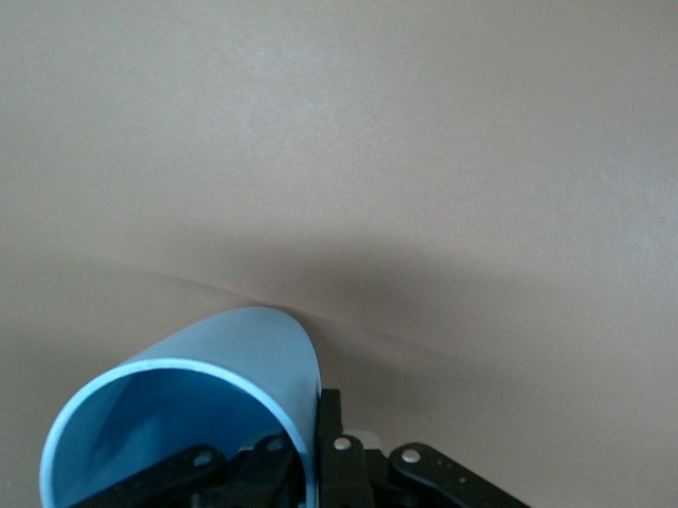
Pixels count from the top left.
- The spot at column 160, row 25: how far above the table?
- Its height is 0.0 cm.
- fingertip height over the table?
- The tips are 6.8 cm up.
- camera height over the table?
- The camera is at 21.7 cm.
